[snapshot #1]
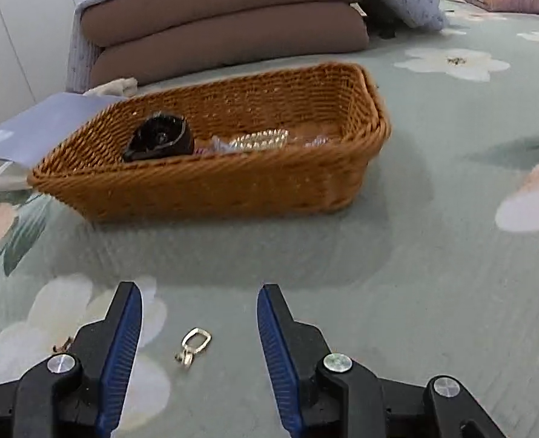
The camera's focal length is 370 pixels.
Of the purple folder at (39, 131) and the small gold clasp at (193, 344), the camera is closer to the small gold clasp.
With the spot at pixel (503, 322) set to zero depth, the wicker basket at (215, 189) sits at 8.5 centimeters.
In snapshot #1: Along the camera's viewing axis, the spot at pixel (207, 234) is 26.7 centimeters out.
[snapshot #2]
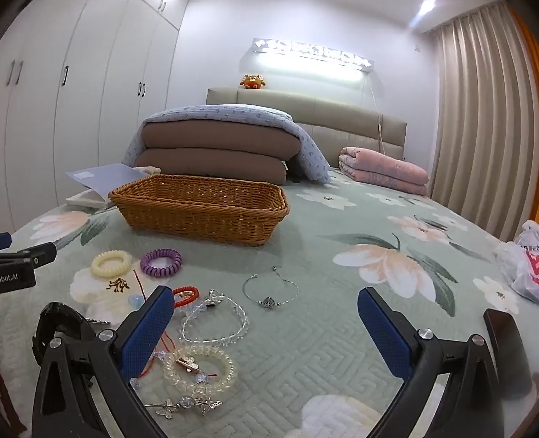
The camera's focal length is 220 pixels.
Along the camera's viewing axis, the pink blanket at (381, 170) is 124.8 centimeters out.
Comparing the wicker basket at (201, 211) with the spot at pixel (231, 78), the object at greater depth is the spot at pixel (231, 78).
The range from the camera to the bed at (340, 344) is 16.0 centimeters.
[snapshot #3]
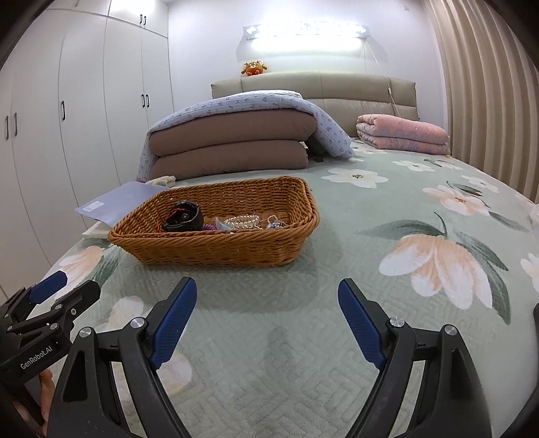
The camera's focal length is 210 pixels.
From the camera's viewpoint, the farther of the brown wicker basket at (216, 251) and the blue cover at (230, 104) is the blue cover.
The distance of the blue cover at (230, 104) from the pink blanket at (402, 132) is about 103.0 centimeters.
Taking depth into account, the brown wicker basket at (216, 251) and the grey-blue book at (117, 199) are 41.8 centimeters apart.
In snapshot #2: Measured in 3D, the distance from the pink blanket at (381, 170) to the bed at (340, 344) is 134.4 centimeters.
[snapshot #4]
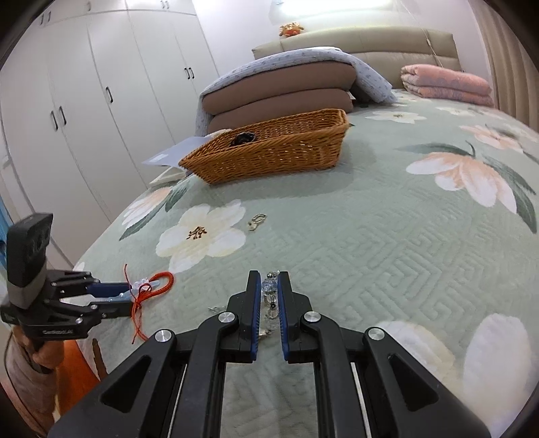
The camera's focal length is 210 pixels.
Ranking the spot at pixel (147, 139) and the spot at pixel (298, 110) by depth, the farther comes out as the spot at pixel (147, 139).
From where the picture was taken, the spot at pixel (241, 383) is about 10.0 centimeters away.
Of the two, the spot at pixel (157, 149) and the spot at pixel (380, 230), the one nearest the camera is the spot at pixel (380, 230).
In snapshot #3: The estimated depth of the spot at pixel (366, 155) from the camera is 84.3 centimeters.
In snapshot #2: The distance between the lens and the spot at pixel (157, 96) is 164.9 centimeters.
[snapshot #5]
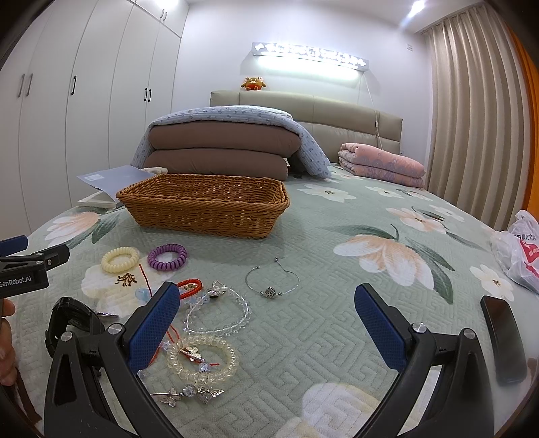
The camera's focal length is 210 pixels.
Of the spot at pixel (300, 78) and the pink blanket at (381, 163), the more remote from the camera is the spot at pixel (300, 78).
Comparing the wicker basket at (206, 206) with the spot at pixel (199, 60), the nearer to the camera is the wicker basket at (206, 206).
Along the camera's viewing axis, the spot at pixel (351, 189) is 78.8 centimeters out.
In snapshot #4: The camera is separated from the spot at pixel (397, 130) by 35.7 centimeters.
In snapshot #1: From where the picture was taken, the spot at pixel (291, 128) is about 36.0 centimeters away.
